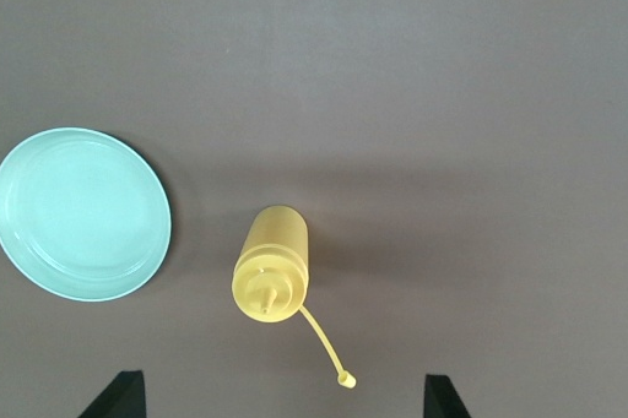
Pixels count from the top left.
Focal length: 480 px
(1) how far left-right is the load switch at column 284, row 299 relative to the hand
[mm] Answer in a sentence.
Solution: I can't tell, because I don't see any load switch.
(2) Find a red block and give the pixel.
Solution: No red block in view, so I can't say.
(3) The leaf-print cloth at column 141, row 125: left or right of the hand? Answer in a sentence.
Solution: I can't tell, because I don't see any leaf-print cloth.
